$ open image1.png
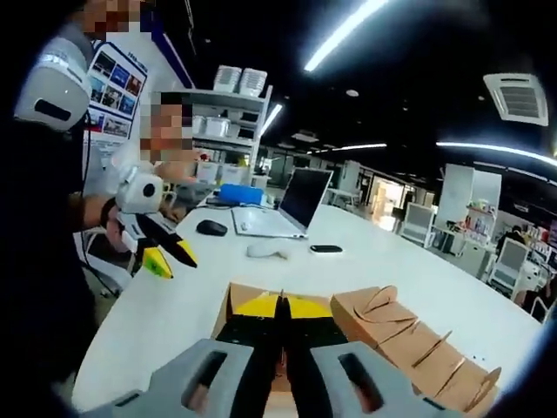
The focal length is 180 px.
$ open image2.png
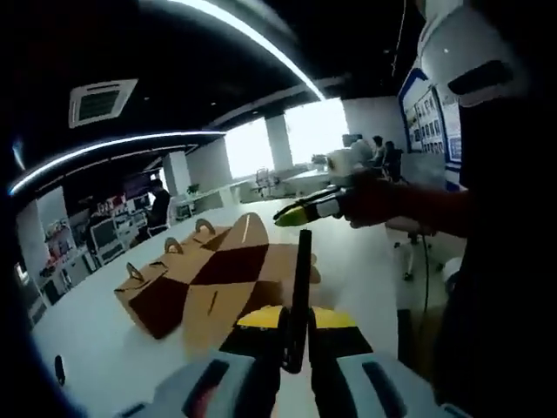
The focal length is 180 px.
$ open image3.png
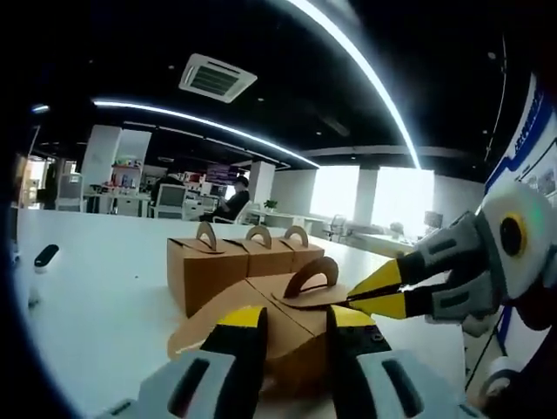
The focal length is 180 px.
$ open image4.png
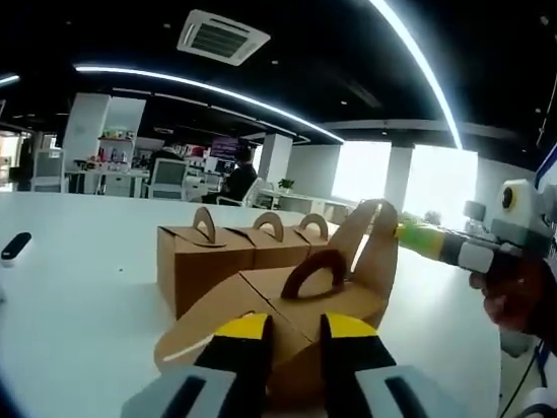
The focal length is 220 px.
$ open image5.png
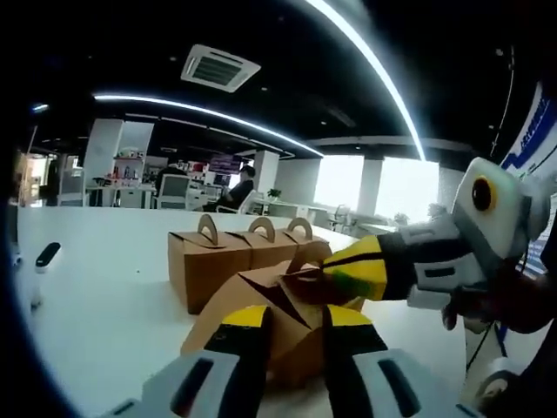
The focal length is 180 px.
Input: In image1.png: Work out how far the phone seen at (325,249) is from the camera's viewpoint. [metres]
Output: Approx. 0.557 m
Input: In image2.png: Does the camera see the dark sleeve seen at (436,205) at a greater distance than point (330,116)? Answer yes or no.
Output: No
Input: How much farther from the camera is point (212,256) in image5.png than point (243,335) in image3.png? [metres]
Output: 0.124 m
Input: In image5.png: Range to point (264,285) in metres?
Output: Approx. 0.138 m
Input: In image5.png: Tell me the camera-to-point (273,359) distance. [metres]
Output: Approx. 0.088 m
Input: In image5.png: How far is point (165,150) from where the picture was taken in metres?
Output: Approx. 4.324 m
